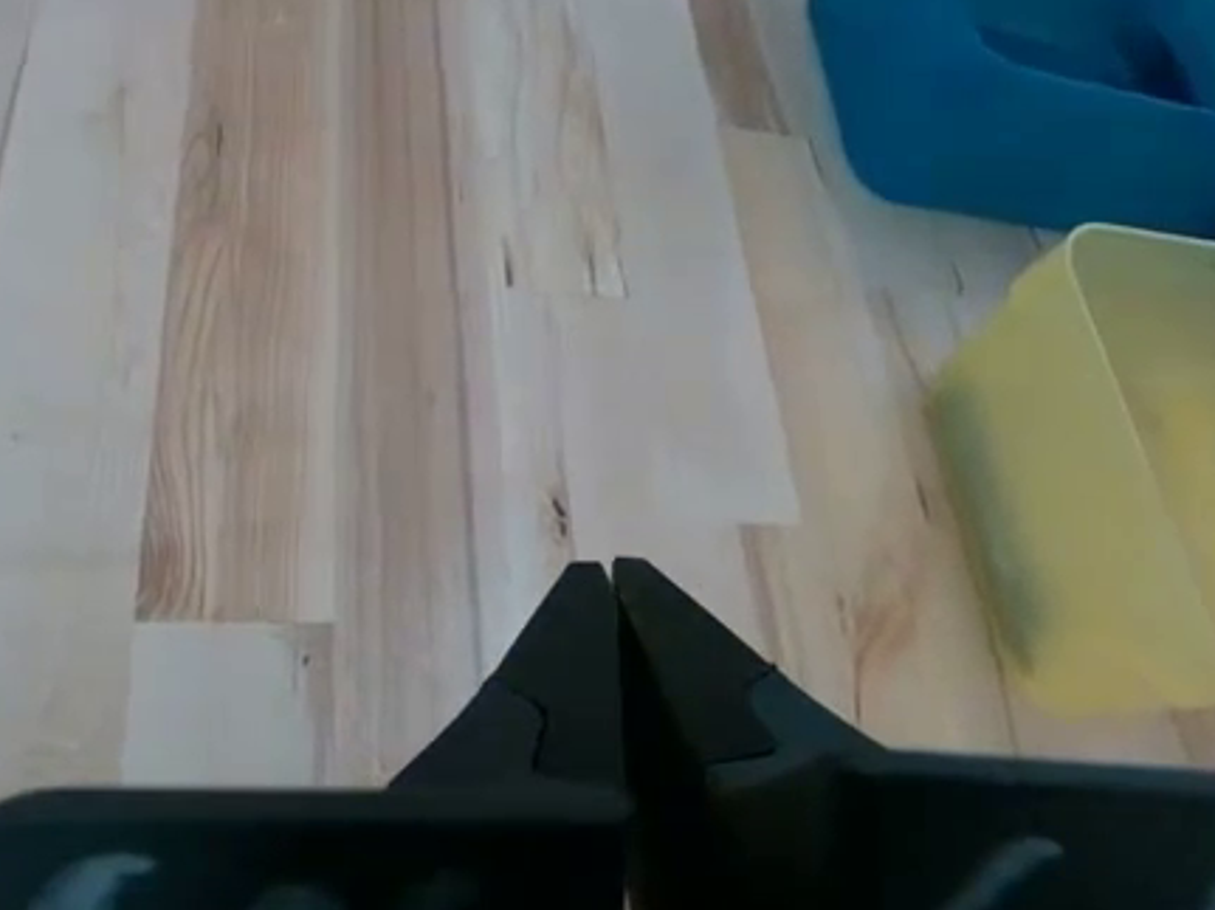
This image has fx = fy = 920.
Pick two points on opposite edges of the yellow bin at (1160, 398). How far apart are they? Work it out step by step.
Physical size ≈ 12.8 cm
Edge pixels: (1155, 235), (1155, 705)
Apparent size = 705 - 235 = 470 px
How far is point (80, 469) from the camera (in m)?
0.21
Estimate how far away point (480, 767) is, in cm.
5.8
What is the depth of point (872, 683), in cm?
24.6
